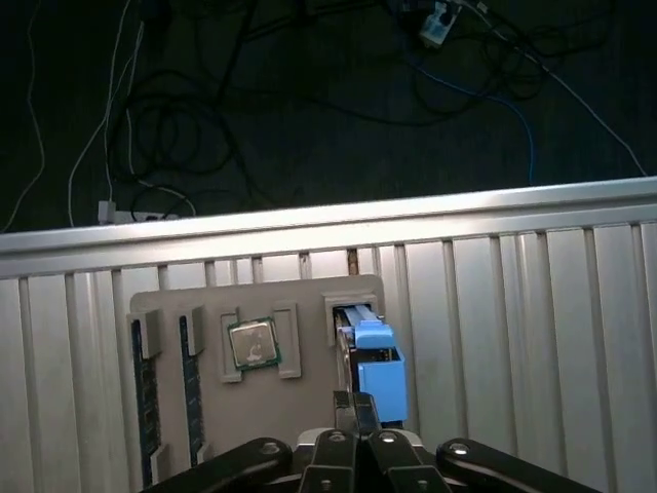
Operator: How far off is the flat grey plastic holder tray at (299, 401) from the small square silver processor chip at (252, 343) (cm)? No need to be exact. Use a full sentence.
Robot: The estimated distance from the flat grey plastic holder tray at (299, 401) to the small square silver processor chip at (252, 343) is 6 cm.
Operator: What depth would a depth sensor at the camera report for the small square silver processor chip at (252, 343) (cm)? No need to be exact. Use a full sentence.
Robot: Measured from the camera, the small square silver processor chip at (252, 343) is 32 cm away.
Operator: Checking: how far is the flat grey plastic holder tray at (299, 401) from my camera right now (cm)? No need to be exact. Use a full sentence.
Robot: Along the camera's viewing axis, the flat grey plastic holder tray at (299, 401) is 33 cm out.
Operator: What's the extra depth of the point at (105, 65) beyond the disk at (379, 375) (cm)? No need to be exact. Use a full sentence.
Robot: The point at (105, 65) is more remote from the camera than the disk at (379, 375) by 101 cm.
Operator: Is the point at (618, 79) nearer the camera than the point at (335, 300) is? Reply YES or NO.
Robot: NO.
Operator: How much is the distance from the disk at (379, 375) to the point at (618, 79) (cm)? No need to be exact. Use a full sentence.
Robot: Taking depth into account, the disk at (379, 375) and the point at (618, 79) are 139 cm apart.
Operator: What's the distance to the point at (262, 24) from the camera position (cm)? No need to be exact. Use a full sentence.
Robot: The distance between the lens and the point at (262, 24) is 117 cm.
